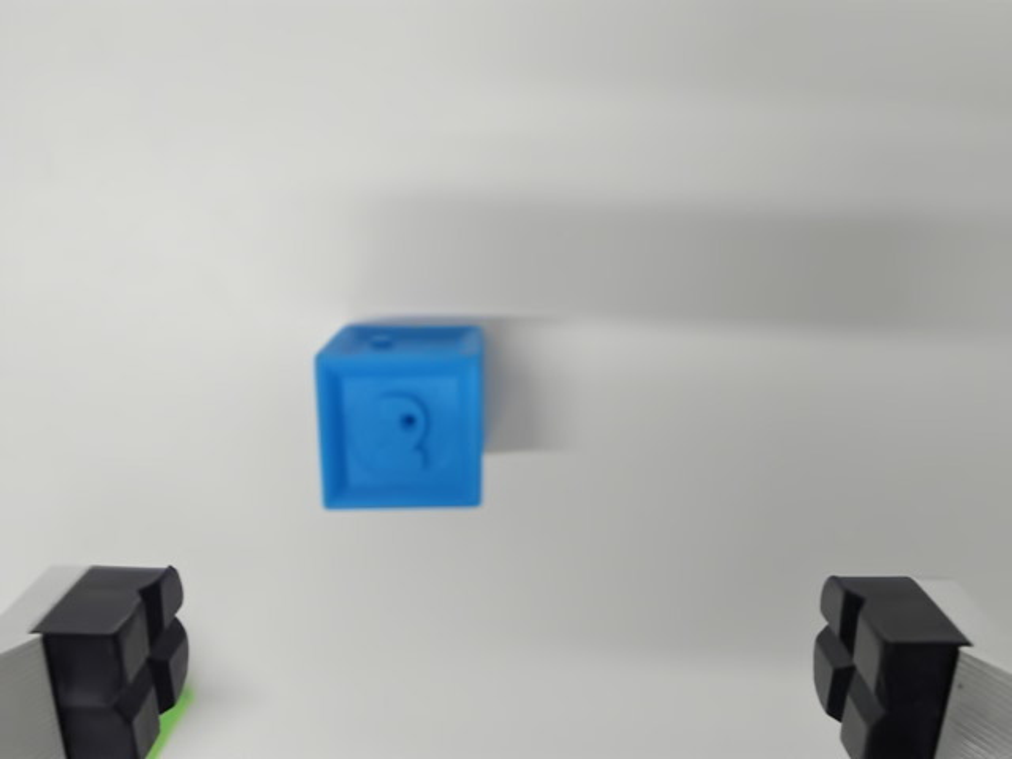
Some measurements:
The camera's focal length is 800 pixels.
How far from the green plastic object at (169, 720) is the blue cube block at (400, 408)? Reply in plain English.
Estimated: 187 mm.
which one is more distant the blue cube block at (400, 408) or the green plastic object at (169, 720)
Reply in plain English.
The green plastic object sits farther back.
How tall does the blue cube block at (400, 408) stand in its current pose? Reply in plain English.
Its top is 50 mm up.
